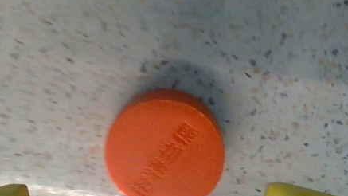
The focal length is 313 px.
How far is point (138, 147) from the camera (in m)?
0.13
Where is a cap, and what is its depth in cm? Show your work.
Location: (164, 149)
Opposite edges: (113, 182), (214, 123)
Span in pixels = sqrt((214 - 113)**2 + (182 - 123)**2) = 117 px
Physical span ~ 5.0 cm
Depth = focal length * physical span / span in pixels = 313 * 5.0 / 117 = 13.4 cm
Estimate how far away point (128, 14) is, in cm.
13.8
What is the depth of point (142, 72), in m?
0.14
